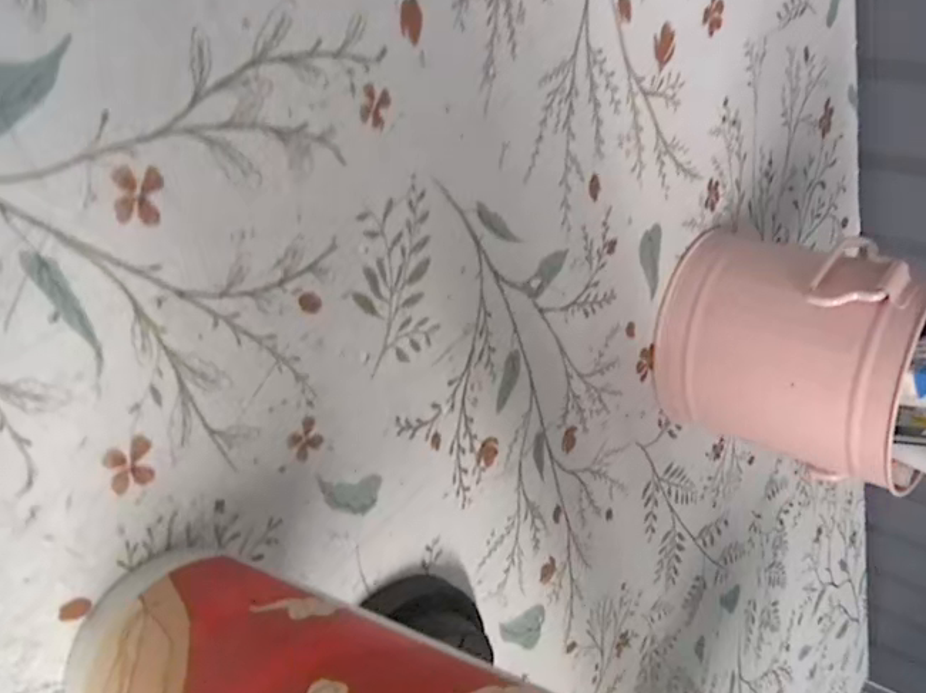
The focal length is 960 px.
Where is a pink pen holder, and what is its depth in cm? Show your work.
Pixel: (784, 326)
Endpoints: (658, 330), (906, 369)
Size in the image = √((906 − 658)² + (369 − 330)²) = 251 px
True size ≈ 11.0 cm
Distance = focal length × true size / size in the image = 960 × 11.0 / 251 = 42.1 cm
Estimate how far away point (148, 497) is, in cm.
24.8
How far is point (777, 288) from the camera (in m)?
0.413
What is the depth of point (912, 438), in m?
0.386
